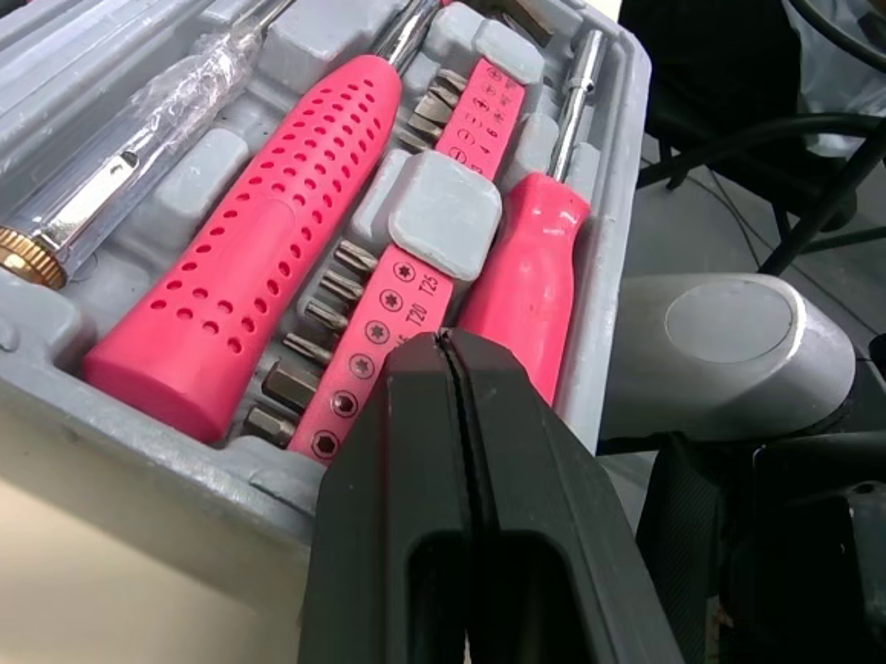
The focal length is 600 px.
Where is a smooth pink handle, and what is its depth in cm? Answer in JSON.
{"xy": [521, 303], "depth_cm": 12.0}
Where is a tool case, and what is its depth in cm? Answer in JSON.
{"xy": [6, 101], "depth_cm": 9.9}
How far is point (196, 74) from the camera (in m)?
0.12
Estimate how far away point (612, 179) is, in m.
0.16
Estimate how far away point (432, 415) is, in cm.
6.9
